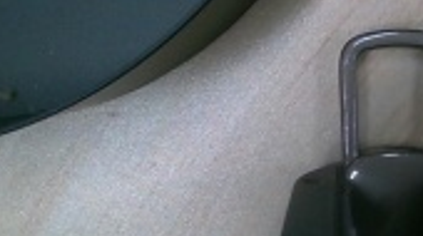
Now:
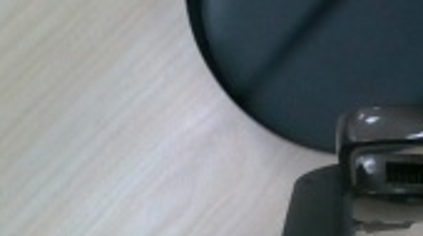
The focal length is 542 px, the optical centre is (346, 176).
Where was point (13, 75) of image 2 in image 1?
out of view
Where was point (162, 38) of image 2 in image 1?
out of view
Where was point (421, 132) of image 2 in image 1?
moved
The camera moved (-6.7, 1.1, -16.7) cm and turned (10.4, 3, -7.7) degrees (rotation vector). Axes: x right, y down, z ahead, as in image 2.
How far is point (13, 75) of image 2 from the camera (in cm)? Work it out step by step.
In image 1: out of view, so can't triangulate
Estimated depth: about 25.8 cm
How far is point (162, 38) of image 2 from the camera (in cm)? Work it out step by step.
In image 1: out of view, so can't triangulate
Estimated depth: about 25.9 cm
